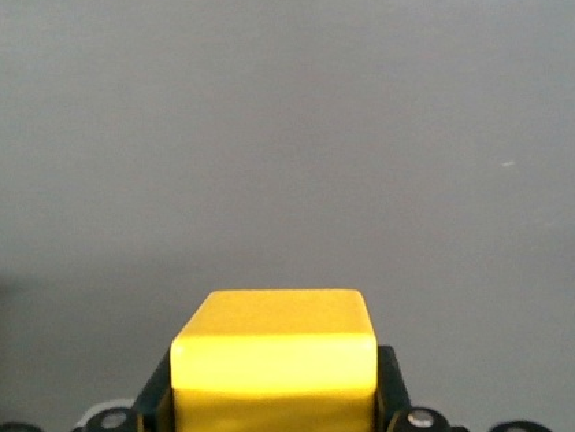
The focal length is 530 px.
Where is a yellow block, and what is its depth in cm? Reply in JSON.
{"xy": [271, 368], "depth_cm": 12.4}
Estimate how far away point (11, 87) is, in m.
0.55
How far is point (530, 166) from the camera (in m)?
0.56
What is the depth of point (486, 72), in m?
0.54
